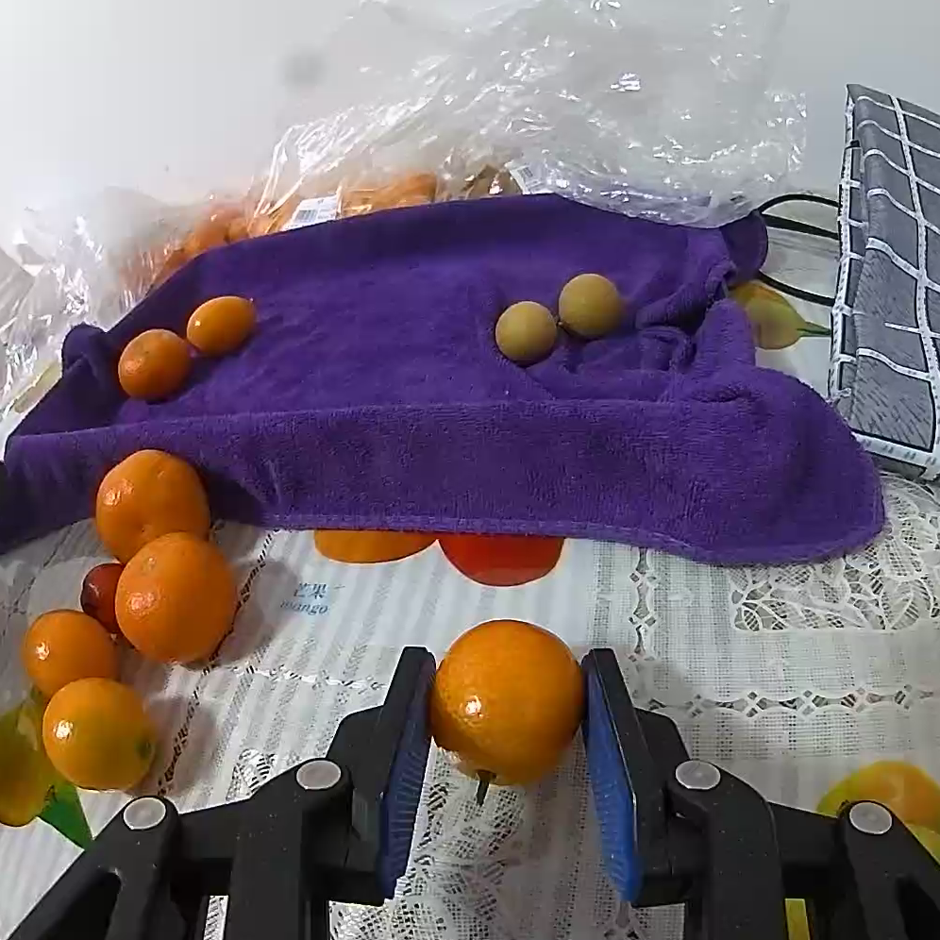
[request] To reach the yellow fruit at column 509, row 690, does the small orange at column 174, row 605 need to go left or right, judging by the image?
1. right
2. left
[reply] 1
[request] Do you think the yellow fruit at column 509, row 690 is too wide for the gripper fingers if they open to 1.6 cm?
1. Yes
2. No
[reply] 1
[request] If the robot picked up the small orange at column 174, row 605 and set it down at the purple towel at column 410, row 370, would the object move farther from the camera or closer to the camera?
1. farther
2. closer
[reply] 1
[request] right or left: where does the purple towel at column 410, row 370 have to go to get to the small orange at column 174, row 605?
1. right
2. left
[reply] 2
